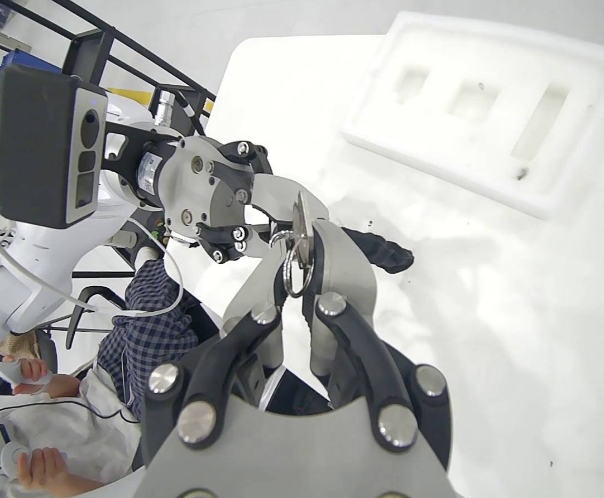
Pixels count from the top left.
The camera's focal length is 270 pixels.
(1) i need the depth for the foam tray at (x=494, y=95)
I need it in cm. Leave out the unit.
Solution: 31.6
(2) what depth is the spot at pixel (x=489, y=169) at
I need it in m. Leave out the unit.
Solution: 0.314
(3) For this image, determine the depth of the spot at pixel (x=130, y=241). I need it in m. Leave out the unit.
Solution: 1.140
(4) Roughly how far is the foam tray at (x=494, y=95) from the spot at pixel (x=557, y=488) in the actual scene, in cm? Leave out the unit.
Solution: 49.7
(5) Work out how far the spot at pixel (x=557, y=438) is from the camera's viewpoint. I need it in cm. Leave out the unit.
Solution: 28.8
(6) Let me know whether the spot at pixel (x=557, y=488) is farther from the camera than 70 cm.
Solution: No
